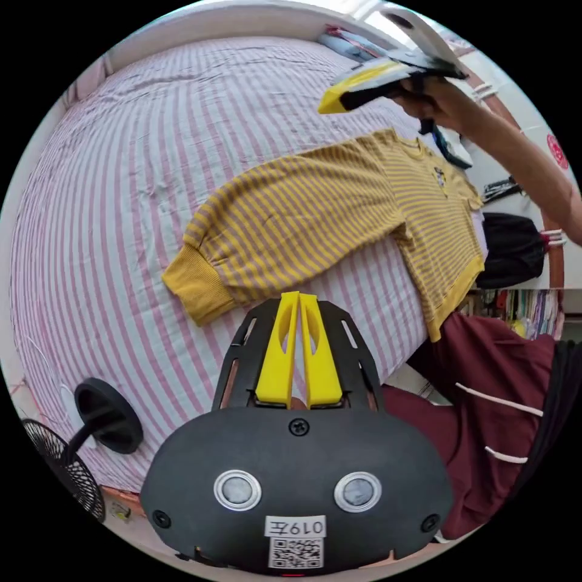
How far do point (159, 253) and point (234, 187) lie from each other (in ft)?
0.543

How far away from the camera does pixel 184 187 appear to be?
23.2cm

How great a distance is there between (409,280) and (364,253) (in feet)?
0.556

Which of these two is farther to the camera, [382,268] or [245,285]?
[382,268]

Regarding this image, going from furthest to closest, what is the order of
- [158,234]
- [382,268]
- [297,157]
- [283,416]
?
[382,268] > [297,157] > [158,234] > [283,416]

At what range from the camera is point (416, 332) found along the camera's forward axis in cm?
39.3

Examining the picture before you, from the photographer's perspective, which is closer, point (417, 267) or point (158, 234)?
point (158, 234)

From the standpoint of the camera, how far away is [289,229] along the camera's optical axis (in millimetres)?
283

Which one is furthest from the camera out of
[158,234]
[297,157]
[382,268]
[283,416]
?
[382,268]

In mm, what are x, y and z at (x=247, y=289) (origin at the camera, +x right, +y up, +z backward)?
(-67, 7, -246)

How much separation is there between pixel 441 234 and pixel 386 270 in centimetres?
33.6

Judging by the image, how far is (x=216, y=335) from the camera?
10.20 inches

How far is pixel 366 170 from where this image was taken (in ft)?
1.162

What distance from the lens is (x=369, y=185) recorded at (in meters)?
0.346

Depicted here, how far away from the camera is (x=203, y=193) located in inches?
9.57

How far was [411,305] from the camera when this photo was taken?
1.283 feet

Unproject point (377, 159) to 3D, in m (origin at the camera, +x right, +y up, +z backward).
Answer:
(0.242, 0.382, -0.358)

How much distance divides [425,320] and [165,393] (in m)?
0.645

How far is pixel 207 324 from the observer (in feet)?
0.837

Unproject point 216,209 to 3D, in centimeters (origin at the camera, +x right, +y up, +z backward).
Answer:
(-12.1, 13.3, -23.4)

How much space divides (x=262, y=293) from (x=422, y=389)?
1.933m

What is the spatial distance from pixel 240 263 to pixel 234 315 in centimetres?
8.5

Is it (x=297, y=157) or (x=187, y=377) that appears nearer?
(x=187, y=377)
